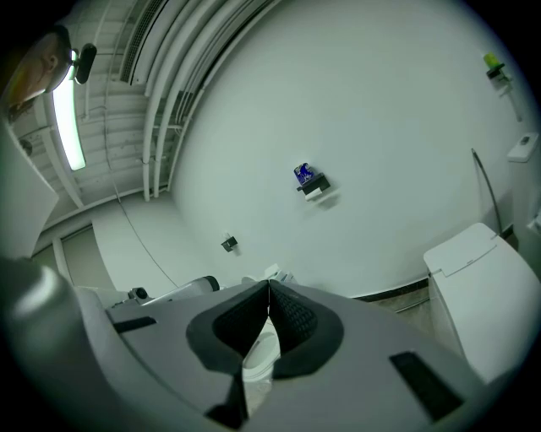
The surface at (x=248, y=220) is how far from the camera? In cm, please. Somewhere near 119 cm.
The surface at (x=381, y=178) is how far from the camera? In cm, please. Somewhere near 55 cm.
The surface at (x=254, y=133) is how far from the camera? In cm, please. Somewhere near 85 cm.
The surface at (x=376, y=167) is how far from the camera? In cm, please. Somewhere near 54 cm.
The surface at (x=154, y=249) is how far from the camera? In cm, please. Somewhere near 157 cm.
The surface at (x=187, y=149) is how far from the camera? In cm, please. Somewhere near 139 cm.
